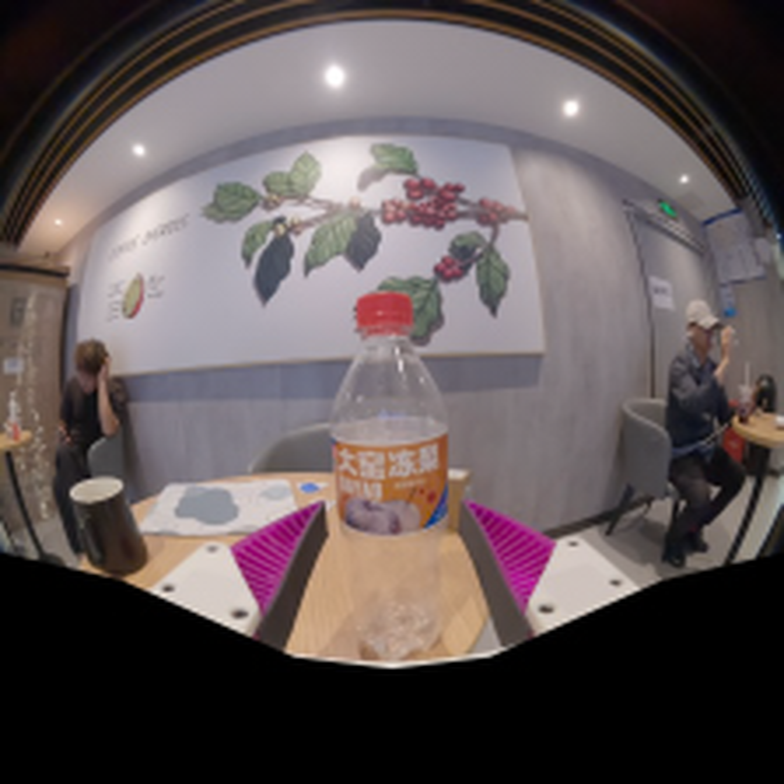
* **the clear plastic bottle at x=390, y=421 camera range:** 14.2 cm.
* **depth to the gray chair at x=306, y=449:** 114.1 cm.
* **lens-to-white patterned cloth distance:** 42.6 cm.
